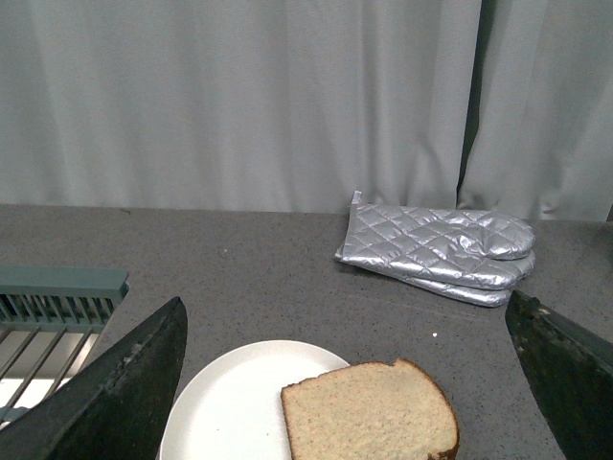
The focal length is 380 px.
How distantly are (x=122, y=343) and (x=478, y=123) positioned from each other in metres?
0.579

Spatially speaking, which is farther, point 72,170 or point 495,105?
point 72,170

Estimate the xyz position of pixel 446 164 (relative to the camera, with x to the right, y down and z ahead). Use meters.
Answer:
(0.212, -0.107, 0.573)

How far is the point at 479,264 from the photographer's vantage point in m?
0.478

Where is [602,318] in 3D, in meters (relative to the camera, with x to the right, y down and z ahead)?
(0.359, 0.100, 0.458)

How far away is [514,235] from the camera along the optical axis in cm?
51.7

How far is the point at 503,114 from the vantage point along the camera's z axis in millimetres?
528

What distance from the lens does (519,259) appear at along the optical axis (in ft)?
1.652

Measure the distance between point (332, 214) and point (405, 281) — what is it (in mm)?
190

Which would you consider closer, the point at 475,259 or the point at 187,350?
the point at 187,350

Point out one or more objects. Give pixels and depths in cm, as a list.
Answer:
- plate [235, 407]: 34.7 cm
- grey-green rack [53, 307]: 49.6 cm

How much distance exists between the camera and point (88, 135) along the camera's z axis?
0.571 m

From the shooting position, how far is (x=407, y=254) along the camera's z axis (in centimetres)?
49.0

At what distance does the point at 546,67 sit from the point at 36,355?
2.511ft

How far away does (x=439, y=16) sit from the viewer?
47.8cm

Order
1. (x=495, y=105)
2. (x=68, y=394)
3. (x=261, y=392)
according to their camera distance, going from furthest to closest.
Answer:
1. (x=495, y=105)
2. (x=261, y=392)
3. (x=68, y=394)

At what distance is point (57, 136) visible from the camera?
1.878ft

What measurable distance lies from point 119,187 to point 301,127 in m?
0.313
